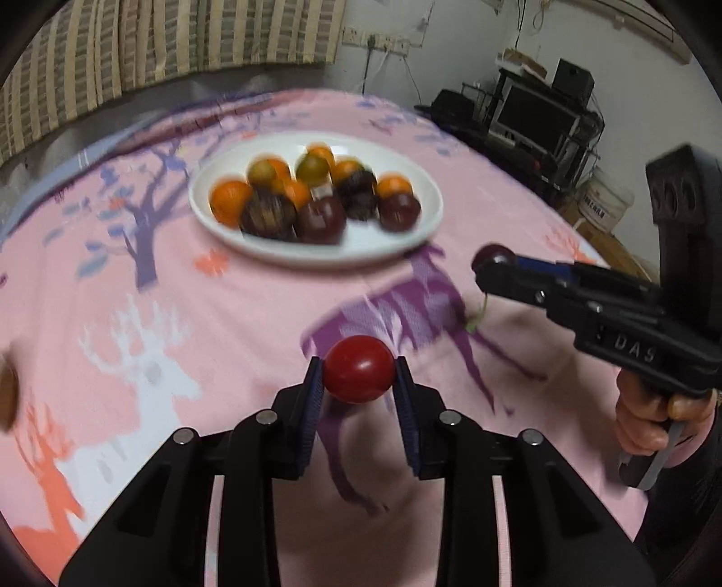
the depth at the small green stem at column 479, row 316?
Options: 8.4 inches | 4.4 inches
8.4 inches
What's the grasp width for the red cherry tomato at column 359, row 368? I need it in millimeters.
30 millimeters
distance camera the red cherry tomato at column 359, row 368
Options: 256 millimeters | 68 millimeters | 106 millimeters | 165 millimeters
106 millimeters
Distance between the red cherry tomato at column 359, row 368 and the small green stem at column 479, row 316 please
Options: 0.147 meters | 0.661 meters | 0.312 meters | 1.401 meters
0.147 meters
